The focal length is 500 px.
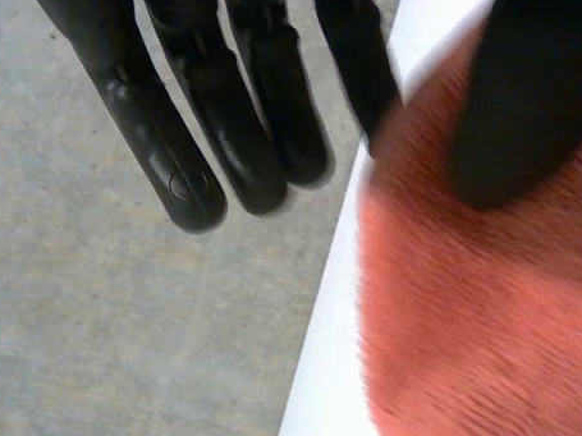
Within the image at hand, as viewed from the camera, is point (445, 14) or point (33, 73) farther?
point (33, 73)

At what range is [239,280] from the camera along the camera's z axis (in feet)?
1.755

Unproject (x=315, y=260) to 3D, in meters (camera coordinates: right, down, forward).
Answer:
(0.027, 0.046, 0.545)

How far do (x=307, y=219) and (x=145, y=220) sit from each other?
166 mm

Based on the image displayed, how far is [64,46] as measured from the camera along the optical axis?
0.499m

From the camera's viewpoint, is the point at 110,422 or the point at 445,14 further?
the point at 110,422

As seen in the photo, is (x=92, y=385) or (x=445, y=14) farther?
(x=92, y=385)

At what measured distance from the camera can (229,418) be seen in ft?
1.775

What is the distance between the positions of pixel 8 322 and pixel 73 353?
6.7cm

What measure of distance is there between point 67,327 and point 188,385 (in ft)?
0.440

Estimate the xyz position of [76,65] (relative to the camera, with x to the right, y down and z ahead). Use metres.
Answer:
(-0.206, -0.147, 0.501)

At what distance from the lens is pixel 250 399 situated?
1.782ft

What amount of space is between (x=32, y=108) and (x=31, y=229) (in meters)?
0.116

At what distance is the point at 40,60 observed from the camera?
49.6 centimetres

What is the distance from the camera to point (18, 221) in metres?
0.500

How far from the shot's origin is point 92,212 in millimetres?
510

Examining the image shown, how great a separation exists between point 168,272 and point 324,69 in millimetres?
268

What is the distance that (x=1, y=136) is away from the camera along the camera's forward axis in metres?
0.494

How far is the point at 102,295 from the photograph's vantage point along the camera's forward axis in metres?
0.515

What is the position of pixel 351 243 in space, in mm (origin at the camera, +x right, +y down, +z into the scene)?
(57, 24, 467)

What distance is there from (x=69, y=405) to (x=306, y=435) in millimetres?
247
